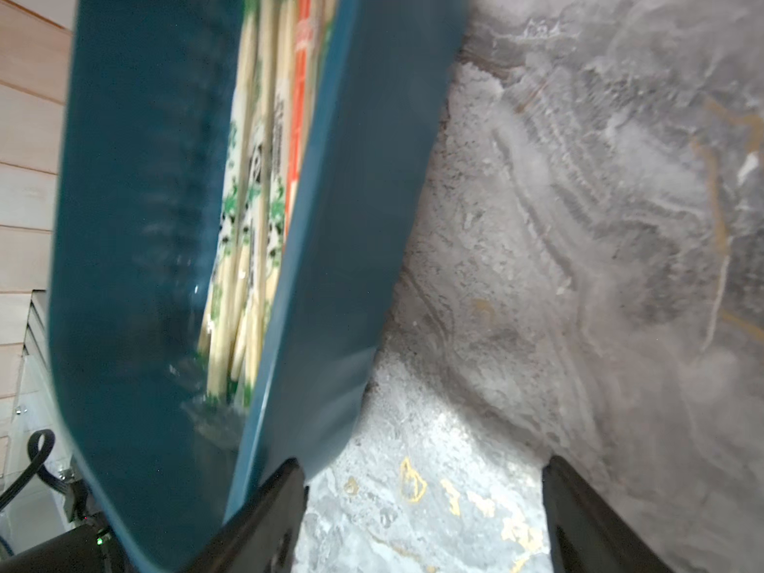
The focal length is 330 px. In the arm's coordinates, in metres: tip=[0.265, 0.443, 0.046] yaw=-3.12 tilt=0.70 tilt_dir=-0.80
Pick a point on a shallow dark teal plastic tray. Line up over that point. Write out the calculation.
Shallow dark teal plastic tray: pixel (153, 52)
Where the gripper would land: (470, 438)
Offset right in the image ~ -0.138 m
Offset up in the image ~ 0.154 m
Image right, in the arm's axes = (cos(yaw), sin(yaw)) = (cos(-3.12), sin(-3.12)) = (-1.000, -0.022)
Image up, in the arm's axes = (-sin(yaw), cos(yaw)) = (0.022, -1.000)
Move = offset right * image right + offset up * image up = -0.138 * (-1.000, -0.022) + 0.154 * (0.022, -1.000) = (0.141, -0.151) m
Goal = tip + move = (0.265, 0.443) + (0.141, -0.151) = (0.406, 0.292) m
Length of the move = sqrt(0.141**2 + (-0.151)**2) = 0.207 m
Lined up before the move (within 0.02 m)? 0.207 >= 0.02, so no
